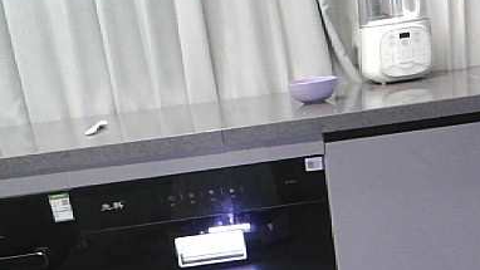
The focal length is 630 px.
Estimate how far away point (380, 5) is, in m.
1.938
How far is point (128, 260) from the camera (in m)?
1.504
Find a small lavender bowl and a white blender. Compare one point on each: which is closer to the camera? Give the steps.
Small lavender bowl: pixel (309, 88), depth ≈ 159.0 cm
White blender: pixel (393, 19), depth ≈ 180.7 cm
Comparison: 159.0 < 180.7
Closer to the camera: small lavender bowl
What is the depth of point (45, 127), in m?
1.850
